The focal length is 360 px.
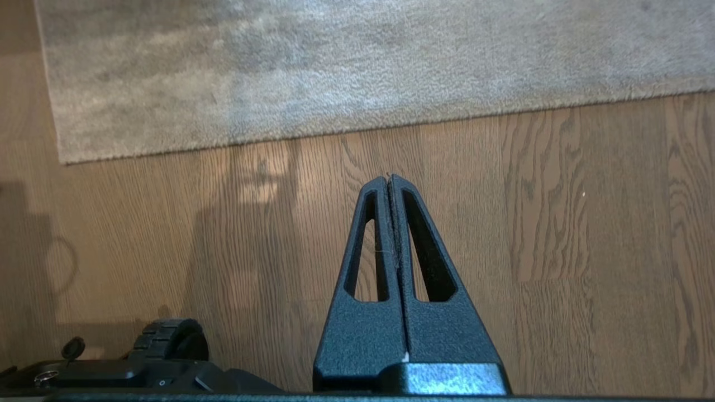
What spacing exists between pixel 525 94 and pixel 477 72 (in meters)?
0.082

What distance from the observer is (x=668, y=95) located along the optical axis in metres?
0.549

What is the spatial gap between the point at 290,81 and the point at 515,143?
369mm

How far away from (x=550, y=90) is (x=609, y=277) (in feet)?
1.026

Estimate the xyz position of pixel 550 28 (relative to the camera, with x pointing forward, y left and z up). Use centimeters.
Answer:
(54.6, -29.4, 27.1)

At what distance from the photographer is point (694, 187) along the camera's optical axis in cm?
56.2

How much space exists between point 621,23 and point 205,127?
2.183ft

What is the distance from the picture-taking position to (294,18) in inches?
22.22

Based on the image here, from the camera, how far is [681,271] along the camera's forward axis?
574 mm

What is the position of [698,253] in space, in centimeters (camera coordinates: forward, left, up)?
(57.1, -54.3, -7.6)

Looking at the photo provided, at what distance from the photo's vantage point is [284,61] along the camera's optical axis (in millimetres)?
570

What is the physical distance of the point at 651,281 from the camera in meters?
0.573

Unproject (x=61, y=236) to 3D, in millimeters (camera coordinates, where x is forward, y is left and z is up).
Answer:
(620, 517, -54)

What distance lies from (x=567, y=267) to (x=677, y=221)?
0.188 meters

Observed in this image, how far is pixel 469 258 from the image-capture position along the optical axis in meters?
0.577

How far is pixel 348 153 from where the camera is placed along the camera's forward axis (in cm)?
58.2

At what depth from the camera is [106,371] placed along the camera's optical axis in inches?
15.84

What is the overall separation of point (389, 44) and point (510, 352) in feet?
1.731
